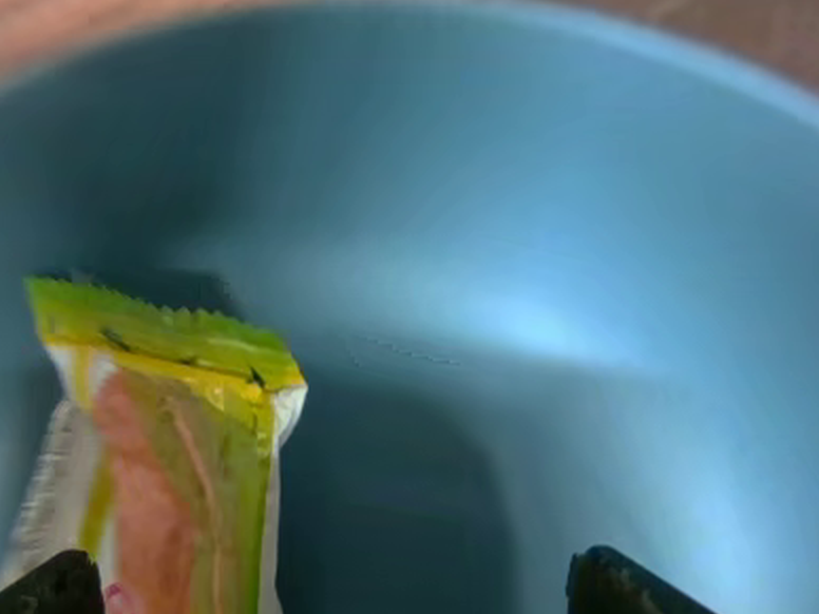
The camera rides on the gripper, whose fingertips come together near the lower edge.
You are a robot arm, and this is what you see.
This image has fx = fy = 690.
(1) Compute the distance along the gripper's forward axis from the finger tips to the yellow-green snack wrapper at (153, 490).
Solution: 1.3 centimeters
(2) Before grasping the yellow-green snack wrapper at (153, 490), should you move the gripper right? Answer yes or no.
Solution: No
